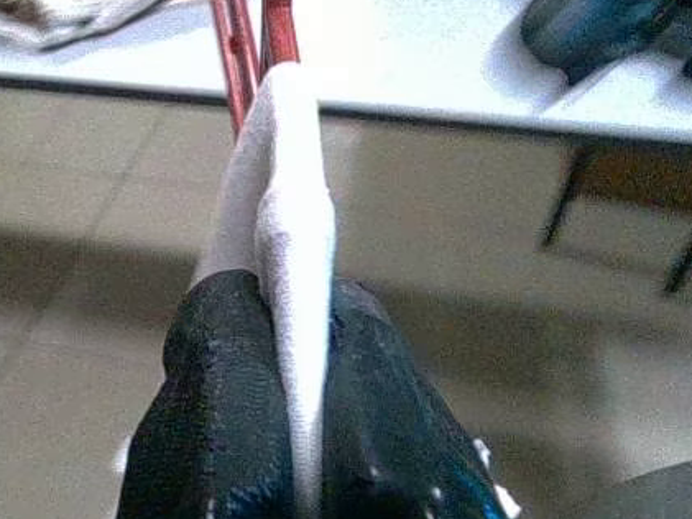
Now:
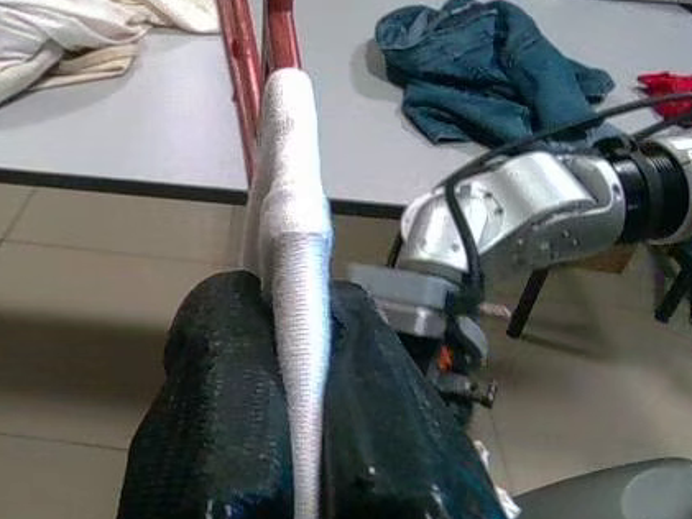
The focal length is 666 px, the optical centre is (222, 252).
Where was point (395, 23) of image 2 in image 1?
out of view
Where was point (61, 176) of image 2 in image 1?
[185, 93]
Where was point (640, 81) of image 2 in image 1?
out of view
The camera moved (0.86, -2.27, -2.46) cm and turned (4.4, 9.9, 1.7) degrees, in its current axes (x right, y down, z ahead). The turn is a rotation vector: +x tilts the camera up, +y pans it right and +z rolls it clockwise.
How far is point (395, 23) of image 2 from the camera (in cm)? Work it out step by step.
Match in image 1: out of view, so can't triangulate
Estimated depth ≈ 83.4 cm
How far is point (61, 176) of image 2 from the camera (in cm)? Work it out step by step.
Match in image 1: (185, 93)
Lens distortion: small
Without the rotation = (185, 93) rotated by (-4.4, -9.9, -1.7) degrees = (65, 146)
Parallax in y = 146 - 176 = -30 px
Pixels from centre = 146 - 252 = -106 px
Depth = (focal length * move down - pixels from centre * move ahead) / parallax = (666 * (-2.27) - (-106) * (-2.46)) / (-30) = (-1511.82 - 260.76) / (-30) = -1772.58 / (-30) = 59.1 cm
